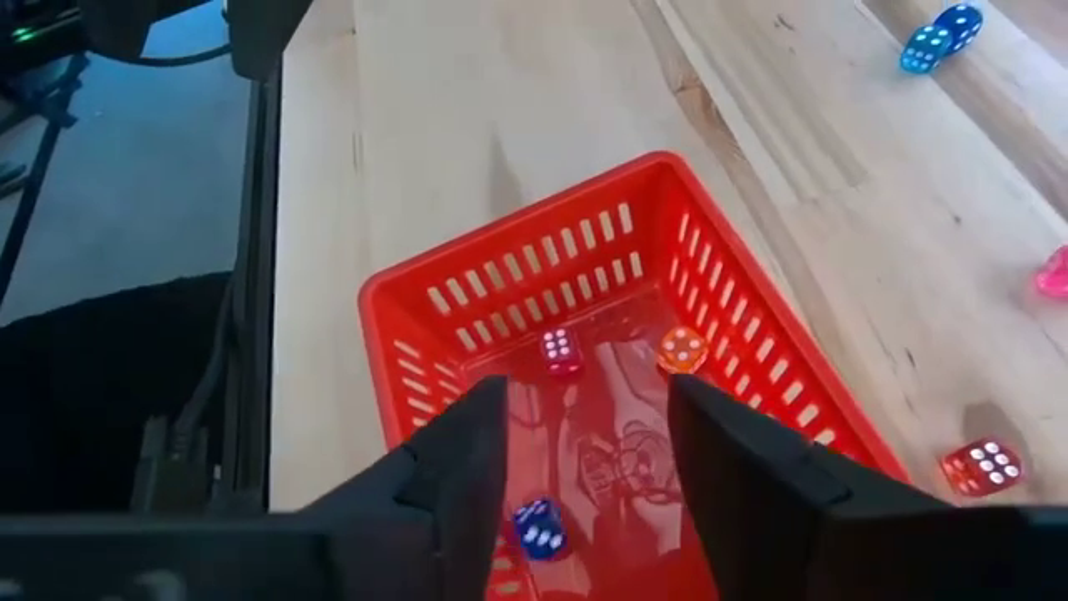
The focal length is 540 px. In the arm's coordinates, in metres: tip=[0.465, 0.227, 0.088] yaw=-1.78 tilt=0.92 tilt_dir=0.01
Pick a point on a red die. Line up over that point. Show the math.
Red die: pixel (980, 466)
Going straight down, the gripper lands at: (650, 481)
Gap right in the picture ≈ 0.096 m
Gap up in the picture ≈ -0.002 m
Picture right, in the arm's axes = (cos(yaw), sin(yaw)) = (cos(-1.78), sin(-1.78)) = (-0.208, -0.978)
Picture up, in the arm's axes = (-sin(yaw), cos(yaw)) = (0.978, -0.208)
Move = gap right * picture right + gap up * picture up = 0.096 * (-0.208, -0.978) + (-0.002) * (0.978, -0.208) = (-0.022, -0.093) m
Target = tip + move = (0.465, 0.227) + (-0.022, -0.093) = (0.443, 0.134) m
Distance to move = sqrt((-0.022)^2 + (-0.093)^2) = 0.096 m
Lined up to begin with (within 0.02 m)? 0.096 >= 0.02, so no
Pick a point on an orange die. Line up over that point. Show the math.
Orange die: pixel (685, 348)
Going straight down, the gripper lands at: (650, 481)
Gap right in the picture ≈ 0.018 m
Gap up in the picture ≈ 0.042 m
Picture right, in the arm's axes = (cos(yaw), sin(yaw)) = (cos(-1.78), sin(-1.78)) = (-0.208, -0.978)
Picture up, in the arm's axes = (-sin(yaw), cos(yaw)) = (0.978, -0.208)
Move = gap right * picture right + gap up * picture up = 0.018 * (-0.208, -0.978) + 0.042 * (0.978, -0.208) = (0.037, -0.026) m
Target = tip + move = (0.465, 0.227) + (0.037, -0.026) = (0.502, 0.201) m
Distance to move = sqrt(0.037^2 + (-0.026)^2) = 0.045 m
Lined up to begin with (within 0.02 m)? 0.045 >= 0.02, so no
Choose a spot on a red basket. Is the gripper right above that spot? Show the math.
Red basket: pixel (621, 261)
Going straight down, the gripper lands at: (650, 481)
Gap right in the picture ≈ -0.001 m
Gap up in the picture ≈ 0.076 m
Picture right, in the arm's axes = (cos(yaw), sin(yaw)) = (cos(-1.78), sin(-1.78)) = (-0.208, -0.978)
Picture up, in the arm's axes = (-sin(yaw), cos(yaw)) = (0.978, -0.208)
Move = gap right * picture right + gap up * picture up = -0.001 * (-0.208, -0.978) + 0.076 * (0.978, -0.208) = (0.075, -0.015) m
Target = tip + move = (0.465, 0.227) + (0.075, -0.015) = (0.540, 0.212) m
Distance to move = sqrt(0.075^2 + (-0.015)^2) = 0.076 m
Lined up (within 0.02 m)? 0.076 >= 0.02, so no
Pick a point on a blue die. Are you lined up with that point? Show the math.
Blue die: pixel (539, 525)
Going straight down, the gripper lands at: (650, 481)
Gap right in the picture ≈ -0.036 m
Gap up in the picture ≈ -0.014 m
Picture right, in the arm's axes = (cos(yaw), sin(yaw)) = (cos(-1.78), sin(-1.78)) = (-0.208, -0.978)
Picture up, in the arm's axes = (-sin(yaw), cos(yaw)) = (0.978, -0.208)
Move = gap right * picture right + gap up * picture up = -0.036 * (-0.208, -0.978) + (-0.014) * (0.978, -0.208) = (-0.006, 0.038) m
Target = tip + move = (0.465, 0.227) + (-0.006, 0.038) = (0.459, 0.265) m
Distance to move = sqrt((-0.006)^2 + 0.038^2) = 0.038 m
Lined up (within 0.02 m)? 0.038 >= 0.02, so no
